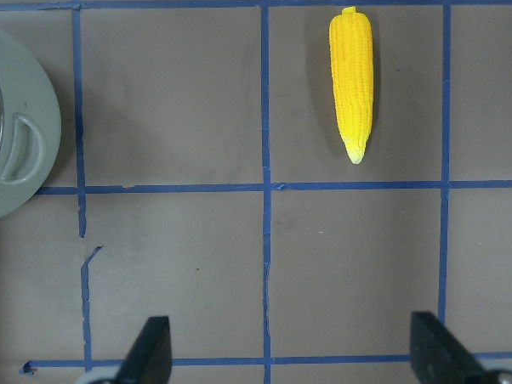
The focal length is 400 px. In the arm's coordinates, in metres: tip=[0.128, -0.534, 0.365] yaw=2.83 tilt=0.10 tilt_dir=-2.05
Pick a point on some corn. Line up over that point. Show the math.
Corn: pixel (350, 33)
Where the gripper would land: (265, 223)
Offset right in the image: about 0.105 m
Offset up in the image: about 0.232 m
Image right, in the arm's axes = (cos(yaw), sin(yaw)) = (cos(2.83), sin(2.83)) = (-0.952, 0.307)
Image up, in the arm's axes = (-sin(yaw), cos(yaw)) = (-0.307, -0.952)
Move = offset right * image right + offset up * image up = 0.105 * (-0.952, 0.307) + 0.232 * (-0.307, -0.952) = (-0.171, -0.189) m
Goal = tip + move = (0.128, -0.534) + (-0.171, -0.189) = (-0.043, -0.723) m
Distance to move = sqrt((-0.171)^2 + (-0.189)^2) = 0.255 m
Lined up before moving (within 0.02 m)? 0.255 >= 0.02, so no
